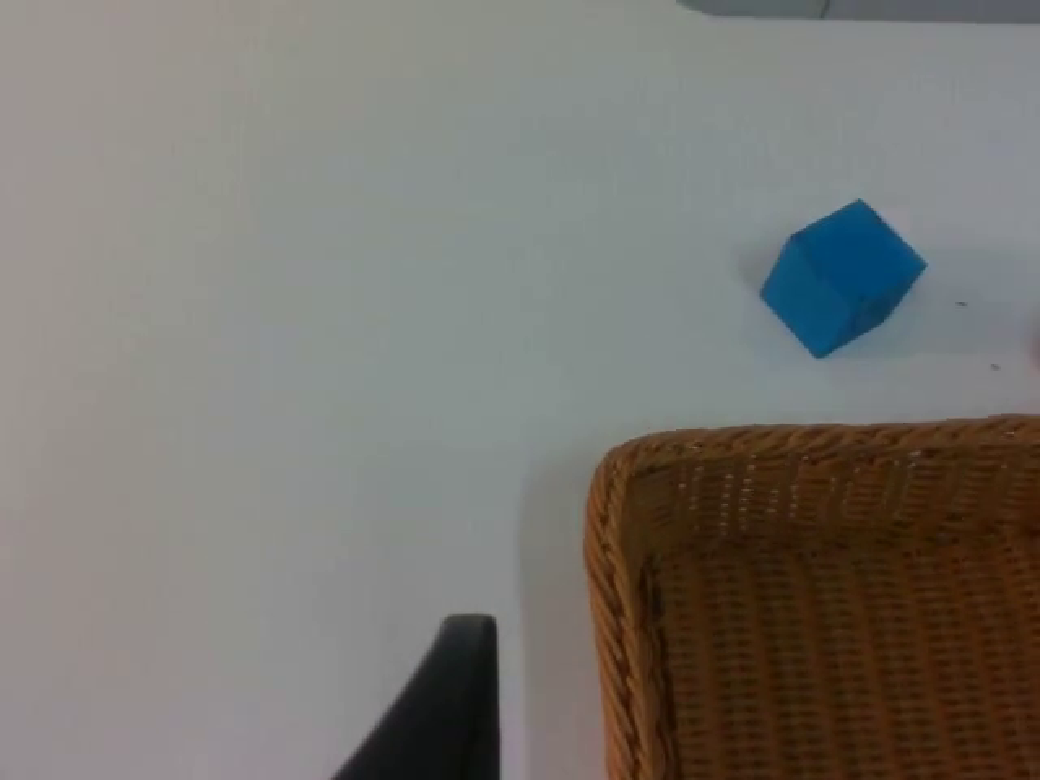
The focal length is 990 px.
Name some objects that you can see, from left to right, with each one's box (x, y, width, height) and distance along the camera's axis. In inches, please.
brown wicker basket: [585, 418, 455, 362]; 17.0 in
blue cube: [762, 200, 164, 158]; 18.8 in

